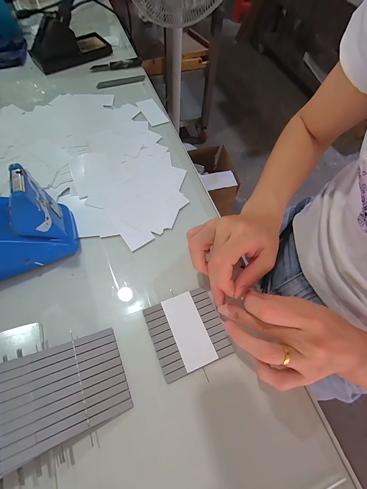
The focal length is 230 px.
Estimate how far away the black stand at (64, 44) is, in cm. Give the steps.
Opposite edges: (28, 51), (112, 51)
Physical size ≈ 17.9 cm
Apparent size = 112 - 28 = 84 px
Depth = focal length · physical size / apparent size = 230 · 17.9 / 84 = 49.0 cm
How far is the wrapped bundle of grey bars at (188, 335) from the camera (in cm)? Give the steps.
Opposite edges: (169, 298), (200, 368)
Physical size ≈ 8.4 cm
Apparent size = √((200 - 169)² + (368 - 298)²) = 77 px
Depth = focal length · physical size / apparent size = 230 · 8.4 / 77 = 25.1 cm
